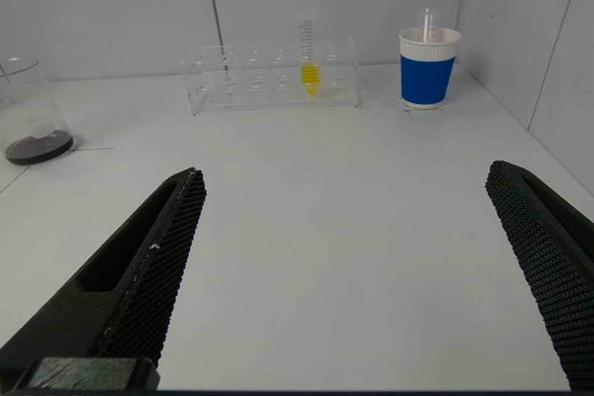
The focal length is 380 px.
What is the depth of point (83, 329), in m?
0.069
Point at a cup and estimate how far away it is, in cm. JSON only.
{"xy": [428, 48], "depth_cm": 45.5}
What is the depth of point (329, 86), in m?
0.534
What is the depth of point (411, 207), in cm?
34.8
